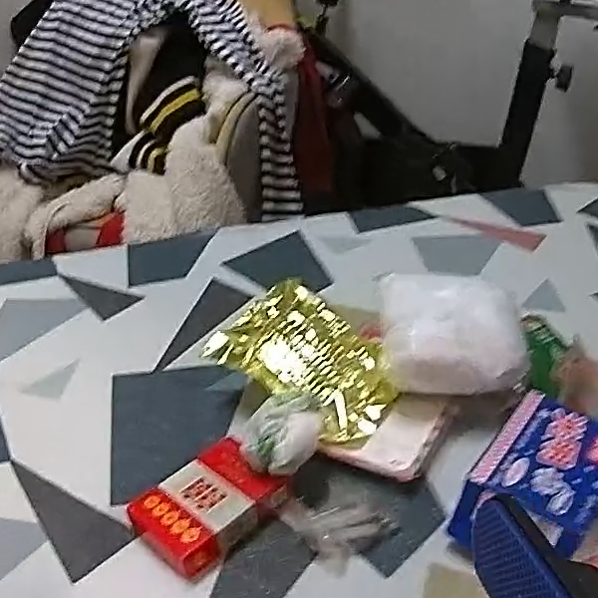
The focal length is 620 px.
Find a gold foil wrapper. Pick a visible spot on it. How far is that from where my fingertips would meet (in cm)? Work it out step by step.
Where the fingertips would meet: at (216, 483), depth ≈ 13.1 cm
Gold foil wrapper: at (285, 338), depth ≈ 44.4 cm
Ahead = object depth - fingertip depth = 44.4 - 13.1 = 31.3 cm
Right of the fingertips ≈ 4.9 cm
Down from the fingertips ≈ -2.4 cm
Straight-line distance = sqrt(ahead^2 + right^2 + down^2) = sqrt(31.3^2 + 4.9^2 + (-2.4)^2) = 31.8 cm
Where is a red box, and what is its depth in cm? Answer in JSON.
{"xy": [213, 499], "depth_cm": 35.5}
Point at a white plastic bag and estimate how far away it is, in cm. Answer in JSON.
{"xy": [451, 333], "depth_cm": 38.6}
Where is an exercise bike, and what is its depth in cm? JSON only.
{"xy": [385, 162], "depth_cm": 123.5}
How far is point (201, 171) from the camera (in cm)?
82.8
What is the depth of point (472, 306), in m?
0.400
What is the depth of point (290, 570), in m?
0.332
